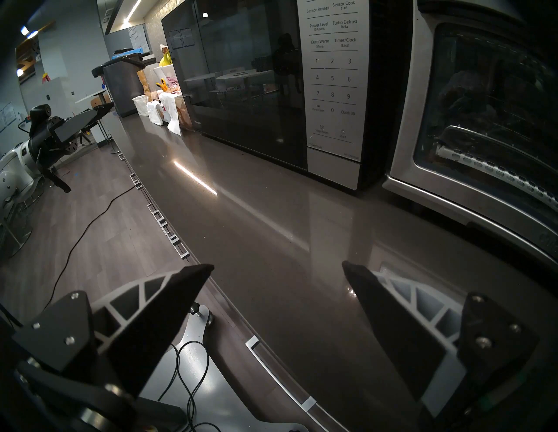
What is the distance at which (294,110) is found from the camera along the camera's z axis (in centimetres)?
28.1

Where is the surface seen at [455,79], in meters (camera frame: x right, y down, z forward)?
(0.142, -0.104, 0.134)

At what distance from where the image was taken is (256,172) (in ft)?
1.232

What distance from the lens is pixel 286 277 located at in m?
0.209

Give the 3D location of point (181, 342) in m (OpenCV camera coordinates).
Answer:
(-0.426, 0.594, 0.874)

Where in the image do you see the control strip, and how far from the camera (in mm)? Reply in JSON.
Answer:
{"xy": [332, 75], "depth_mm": 213}

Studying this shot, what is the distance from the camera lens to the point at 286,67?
25.0cm

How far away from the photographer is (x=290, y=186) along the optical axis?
32.8 centimetres

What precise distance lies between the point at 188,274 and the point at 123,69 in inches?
57.07

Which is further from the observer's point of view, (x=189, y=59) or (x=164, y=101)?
(x=164, y=101)

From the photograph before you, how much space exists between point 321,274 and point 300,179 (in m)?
0.176

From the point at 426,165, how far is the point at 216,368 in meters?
0.989

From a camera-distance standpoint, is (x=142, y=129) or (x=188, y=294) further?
(x=142, y=129)

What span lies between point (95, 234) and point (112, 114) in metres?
1.083

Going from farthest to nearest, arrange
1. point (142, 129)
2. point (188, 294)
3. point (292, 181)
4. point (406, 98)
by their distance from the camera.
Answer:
1. point (142, 129)
2. point (292, 181)
3. point (406, 98)
4. point (188, 294)

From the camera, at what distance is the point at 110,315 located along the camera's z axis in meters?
0.061

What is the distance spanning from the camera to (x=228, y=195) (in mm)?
332

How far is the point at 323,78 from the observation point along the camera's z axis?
0.223 meters
